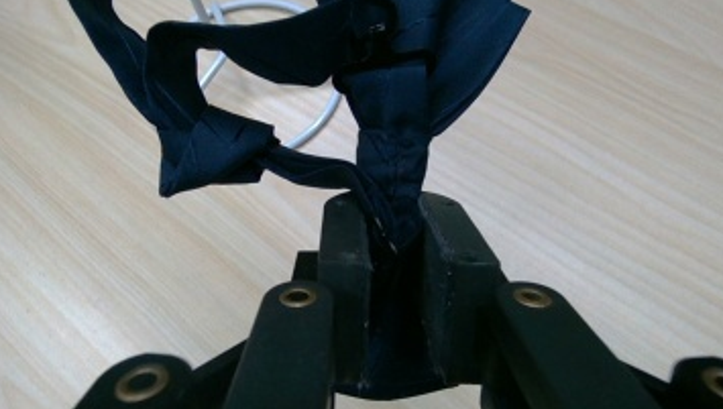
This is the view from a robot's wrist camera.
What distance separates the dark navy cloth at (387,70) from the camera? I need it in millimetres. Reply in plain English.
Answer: The estimated depth of the dark navy cloth at (387,70) from the camera is 87 mm.
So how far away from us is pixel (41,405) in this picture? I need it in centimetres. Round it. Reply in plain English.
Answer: The estimated depth of pixel (41,405) from the camera is 23 cm.
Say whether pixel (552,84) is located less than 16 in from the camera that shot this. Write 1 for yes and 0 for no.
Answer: 1
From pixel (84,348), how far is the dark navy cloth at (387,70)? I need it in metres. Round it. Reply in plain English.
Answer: The dark navy cloth at (387,70) lies at a distance from pixel (84,348) of about 0.24 m.
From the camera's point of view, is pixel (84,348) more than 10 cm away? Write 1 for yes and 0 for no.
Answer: 1
